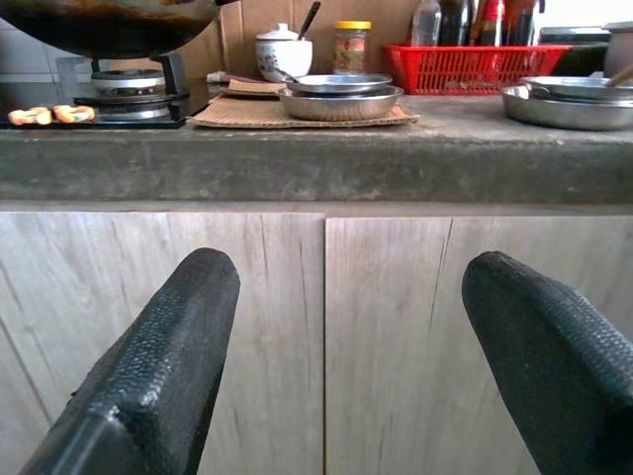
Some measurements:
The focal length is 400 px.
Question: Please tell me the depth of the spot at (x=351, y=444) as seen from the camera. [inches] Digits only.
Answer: 26.9

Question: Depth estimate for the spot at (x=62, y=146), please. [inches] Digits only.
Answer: 17.3

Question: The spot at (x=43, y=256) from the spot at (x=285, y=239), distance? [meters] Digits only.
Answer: 0.312

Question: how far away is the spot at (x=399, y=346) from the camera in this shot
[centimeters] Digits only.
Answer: 57.1

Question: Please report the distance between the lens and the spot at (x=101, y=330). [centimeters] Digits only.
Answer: 56.9

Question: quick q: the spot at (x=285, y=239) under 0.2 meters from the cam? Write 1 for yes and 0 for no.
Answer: 0

